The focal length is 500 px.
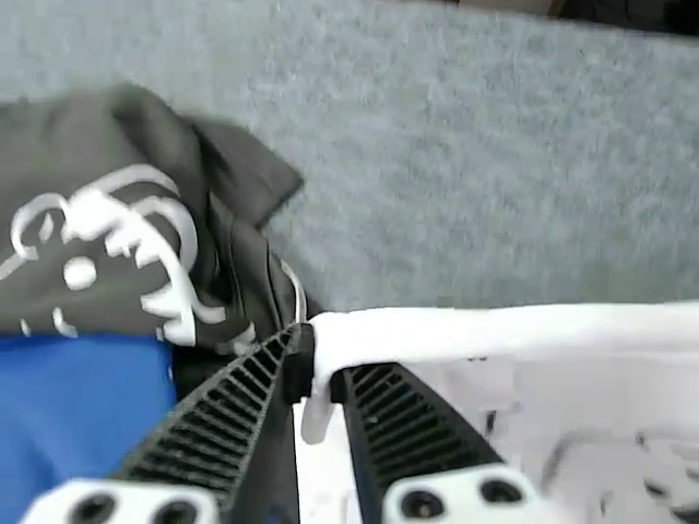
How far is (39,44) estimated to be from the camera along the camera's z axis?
1.024 ft

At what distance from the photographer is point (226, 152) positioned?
27.1 cm

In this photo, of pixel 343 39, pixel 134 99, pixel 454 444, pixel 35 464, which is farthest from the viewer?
pixel 343 39

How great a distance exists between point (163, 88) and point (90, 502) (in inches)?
10.43

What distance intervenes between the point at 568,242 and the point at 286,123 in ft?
0.515

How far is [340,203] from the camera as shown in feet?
0.833

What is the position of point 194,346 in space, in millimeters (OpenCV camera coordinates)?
(-54, 34, 192)

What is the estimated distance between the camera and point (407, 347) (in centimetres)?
12.0

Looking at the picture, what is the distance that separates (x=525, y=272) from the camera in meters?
0.231

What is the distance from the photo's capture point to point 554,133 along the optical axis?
0.250 metres

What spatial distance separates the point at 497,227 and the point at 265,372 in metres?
0.165

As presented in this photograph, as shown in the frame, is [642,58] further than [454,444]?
Yes

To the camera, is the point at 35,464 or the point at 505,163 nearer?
the point at 35,464

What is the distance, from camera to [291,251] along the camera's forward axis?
0.250 m

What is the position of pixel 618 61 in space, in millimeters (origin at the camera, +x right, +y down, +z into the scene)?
(147, -102, 258)

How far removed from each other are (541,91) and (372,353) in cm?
20.5

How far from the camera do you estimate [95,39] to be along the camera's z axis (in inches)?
12.14

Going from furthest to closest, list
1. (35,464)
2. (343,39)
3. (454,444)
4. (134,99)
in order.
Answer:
(343,39), (134,99), (35,464), (454,444)

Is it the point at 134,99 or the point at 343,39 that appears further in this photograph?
the point at 343,39

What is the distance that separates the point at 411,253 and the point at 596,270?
0.276ft

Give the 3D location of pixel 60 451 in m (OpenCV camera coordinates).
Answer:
(-0.098, 0.069, 0.177)

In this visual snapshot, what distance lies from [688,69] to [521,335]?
0.216 metres

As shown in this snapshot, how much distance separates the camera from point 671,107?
24.7cm
